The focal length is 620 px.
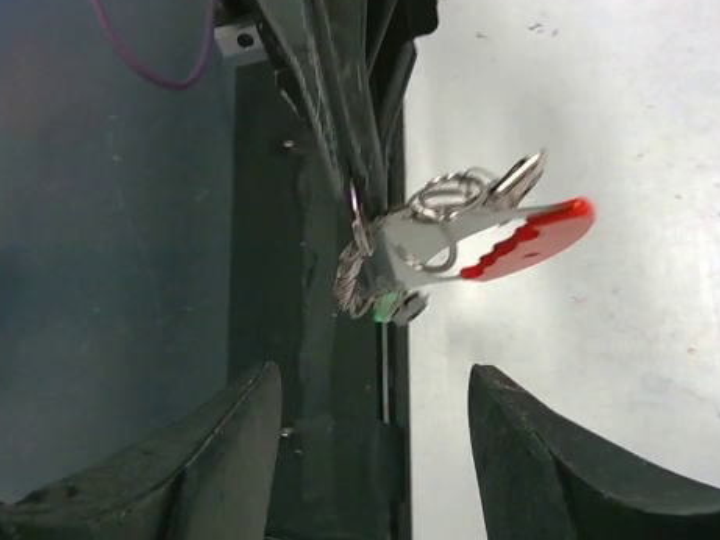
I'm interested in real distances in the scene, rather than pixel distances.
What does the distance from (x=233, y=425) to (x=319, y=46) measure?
0.105 m

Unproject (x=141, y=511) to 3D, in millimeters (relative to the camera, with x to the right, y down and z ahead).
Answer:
(-23, 26, 64)

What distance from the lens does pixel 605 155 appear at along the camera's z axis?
17.16 inches

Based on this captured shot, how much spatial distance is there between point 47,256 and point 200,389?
230mm

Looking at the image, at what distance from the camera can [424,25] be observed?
217mm

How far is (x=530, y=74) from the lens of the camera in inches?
18.54

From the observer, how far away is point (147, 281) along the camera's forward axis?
0.563 meters

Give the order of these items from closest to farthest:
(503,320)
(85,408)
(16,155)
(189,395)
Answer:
(503,320) → (189,395) → (85,408) → (16,155)

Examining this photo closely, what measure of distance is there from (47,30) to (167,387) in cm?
43.2

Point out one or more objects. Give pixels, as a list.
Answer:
- keys [513, 238]

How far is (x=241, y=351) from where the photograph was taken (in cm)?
51.0

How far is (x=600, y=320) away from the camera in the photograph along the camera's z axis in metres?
0.412

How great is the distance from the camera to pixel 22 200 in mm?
647

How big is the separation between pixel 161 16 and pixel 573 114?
0.419 m

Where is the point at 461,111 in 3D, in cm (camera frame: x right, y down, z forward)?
(8.0, -12.4, 48.6)

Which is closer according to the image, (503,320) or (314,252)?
(503,320)

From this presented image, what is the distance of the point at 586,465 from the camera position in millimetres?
81

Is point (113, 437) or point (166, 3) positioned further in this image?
point (166, 3)
